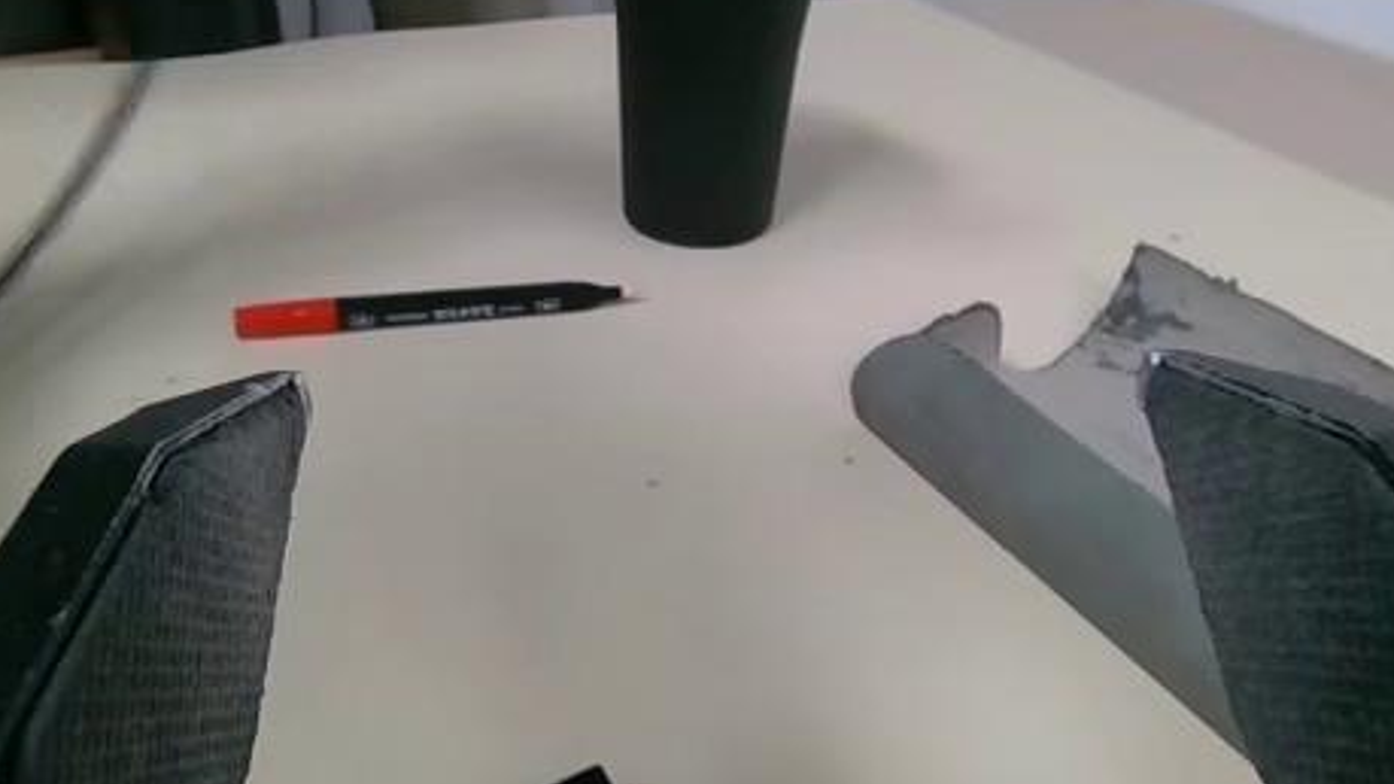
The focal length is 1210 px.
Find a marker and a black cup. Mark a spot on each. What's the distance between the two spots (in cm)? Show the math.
Marker: at (499, 302), depth: about 40.4 cm
Black cup: at (715, 150), depth: about 43.3 cm
Difference in the image plane: about 9.3 cm
Depth difference = 43.3 - 40.4 = 2.9 cm
Distance = sqrt(difference in the image plane^2 + depth difference^2) = sqrt(9.3^2 + 2.9^2) = 9.7 cm
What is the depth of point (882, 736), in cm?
24.9
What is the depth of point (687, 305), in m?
0.414
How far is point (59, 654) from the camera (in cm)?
6.1
